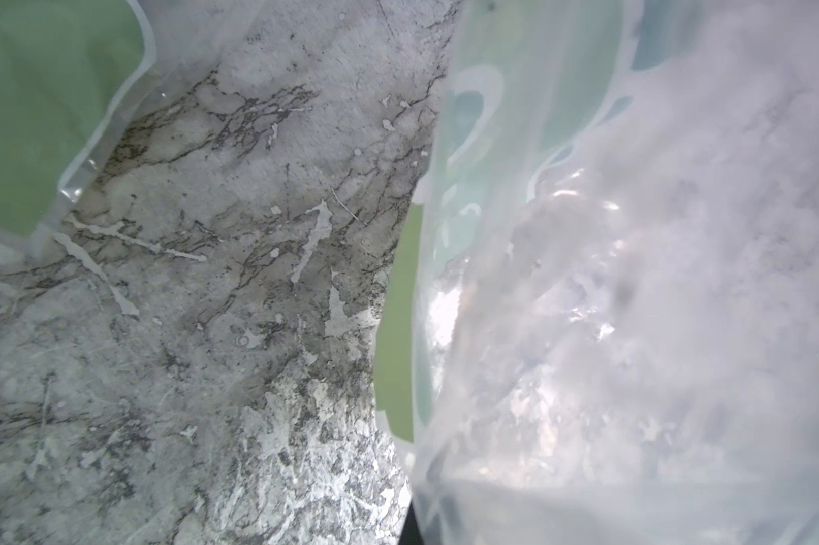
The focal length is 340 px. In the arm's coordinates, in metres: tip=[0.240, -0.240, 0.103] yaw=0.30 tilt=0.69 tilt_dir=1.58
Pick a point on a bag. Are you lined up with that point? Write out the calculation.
Bag: pixel (46, 64)
Where the gripper would land, going straight down: (388, 433)
Gap right in the image ≈ -0.141 m
Gap up in the image ≈ 0.141 m
Image right, in the arm's axes = (cos(yaw), sin(yaw)) = (cos(0.30), sin(0.30)) = (0.955, 0.296)
Image up, in the arm's axes = (-sin(yaw), cos(yaw)) = (-0.296, 0.955)
Move = gap right × image right + gap up × image up = -0.141 × (0.955, 0.296) + 0.141 × (-0.296, 0.955) = (-0.176, 0.093) m
Target = tip + move = (0.240, -0.240) + (-0.176, 0.093) = (0.064, -0.147) m
Distance to move = √((-0.176)² + 0.093²) = 0.199 m
Lined up (within 0.02 m)? 0.199 ≥ 0.02, so no
